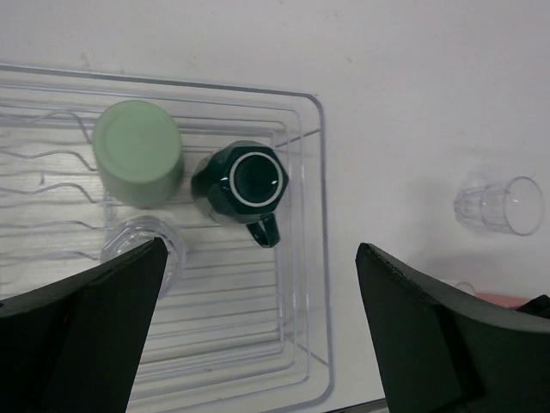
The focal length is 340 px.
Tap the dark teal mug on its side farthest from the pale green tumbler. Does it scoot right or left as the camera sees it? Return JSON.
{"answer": "left"}
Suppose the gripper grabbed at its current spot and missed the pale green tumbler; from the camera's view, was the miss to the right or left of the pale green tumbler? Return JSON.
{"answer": "right"}
